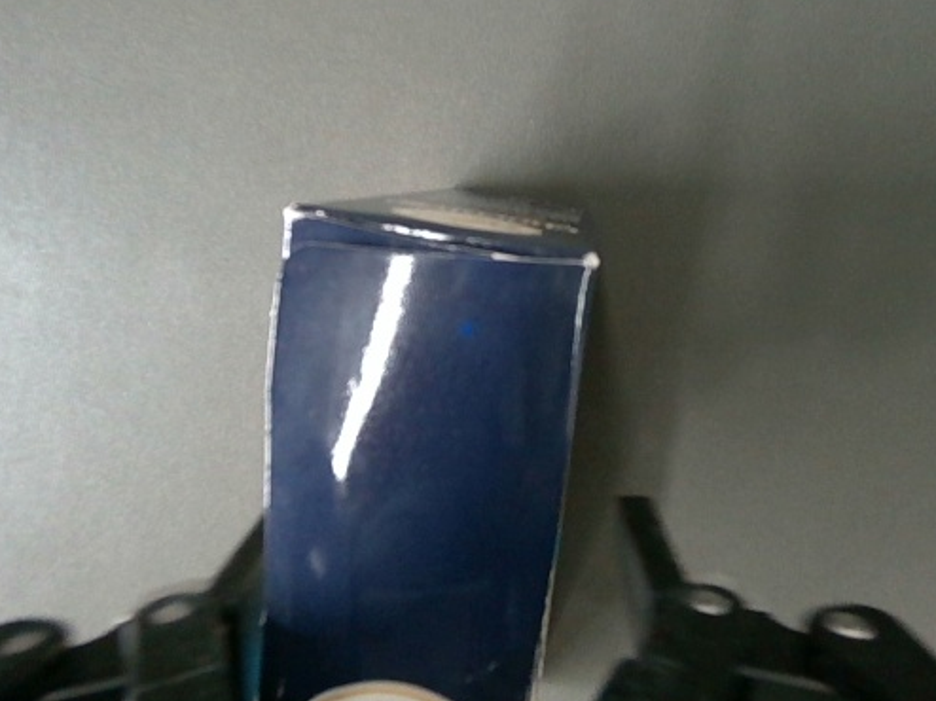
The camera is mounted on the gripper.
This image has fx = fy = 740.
In the eye-in-hand camera, how far vertically is the glossy blue box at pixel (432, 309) from the gripper's approach line in centimeters? Positive means up.
6
So how far away from us is the glossy blue box in this picture in centimeters?
9
